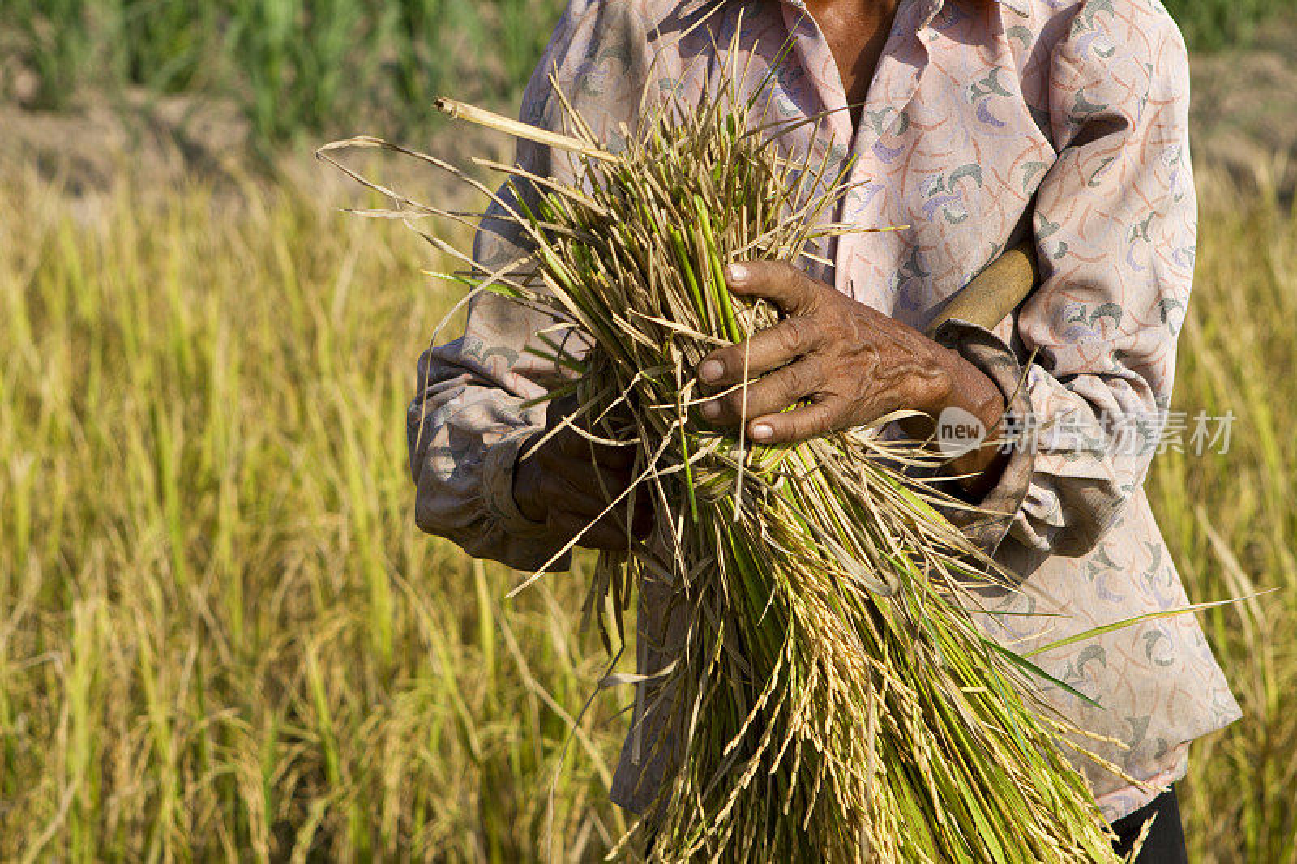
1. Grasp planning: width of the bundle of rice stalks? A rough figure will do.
Approximately 22 centimetres.
